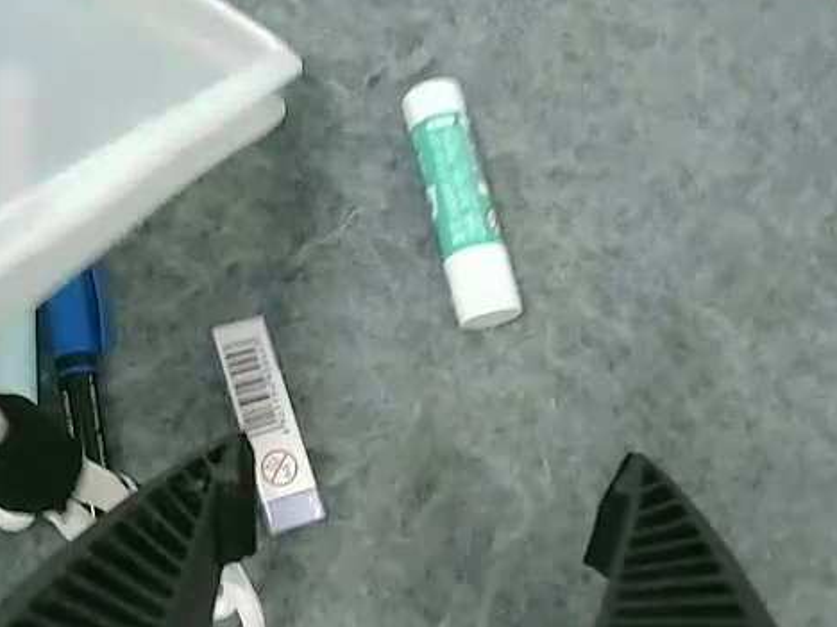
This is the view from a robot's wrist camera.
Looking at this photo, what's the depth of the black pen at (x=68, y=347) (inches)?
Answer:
approx. 9.0 inches
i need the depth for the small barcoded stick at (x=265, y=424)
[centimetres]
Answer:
approx. 22.5 centimetres
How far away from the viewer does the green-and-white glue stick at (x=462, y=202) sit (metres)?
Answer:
approx. 0.254 metres
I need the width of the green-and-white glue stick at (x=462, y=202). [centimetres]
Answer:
approx. 1.9 centimetres
